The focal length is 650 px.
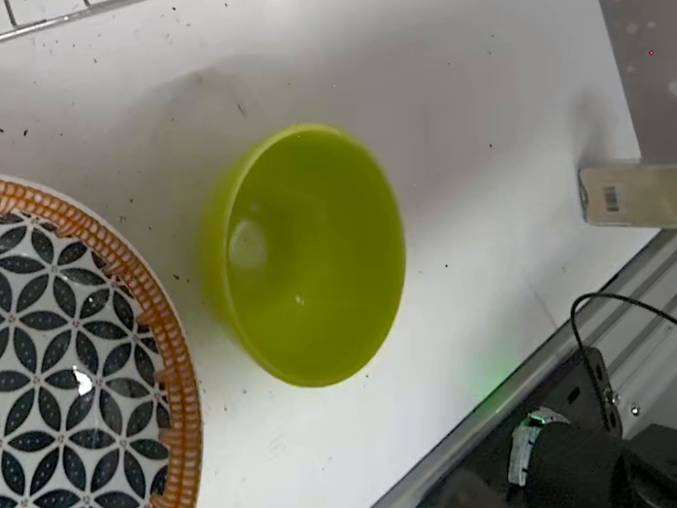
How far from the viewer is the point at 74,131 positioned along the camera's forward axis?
284 millimetres

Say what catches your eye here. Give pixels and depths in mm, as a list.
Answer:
- small bottle (671, 191): 540 mm

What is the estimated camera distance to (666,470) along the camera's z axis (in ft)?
1.444

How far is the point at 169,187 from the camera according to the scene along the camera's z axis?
0.323 metres

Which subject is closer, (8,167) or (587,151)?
(8,167)

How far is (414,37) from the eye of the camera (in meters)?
0.449

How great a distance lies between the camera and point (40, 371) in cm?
25.7

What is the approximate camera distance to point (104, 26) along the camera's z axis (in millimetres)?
291

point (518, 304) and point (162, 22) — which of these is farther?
point (518, 304)

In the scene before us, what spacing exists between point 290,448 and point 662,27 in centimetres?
49.5

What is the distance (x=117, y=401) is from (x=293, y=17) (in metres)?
0.223

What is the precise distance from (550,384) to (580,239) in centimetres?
11.0

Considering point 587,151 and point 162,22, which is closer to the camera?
point 162,22

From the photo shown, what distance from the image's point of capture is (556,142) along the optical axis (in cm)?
55.9

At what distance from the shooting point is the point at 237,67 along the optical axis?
34.9cm

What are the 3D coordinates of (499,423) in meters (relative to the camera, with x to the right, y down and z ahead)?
(0.093, 0.097, 0.500)

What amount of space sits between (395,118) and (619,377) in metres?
0.284

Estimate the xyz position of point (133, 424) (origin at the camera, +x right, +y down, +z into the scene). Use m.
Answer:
(-0.086, 0.067, 0.277)
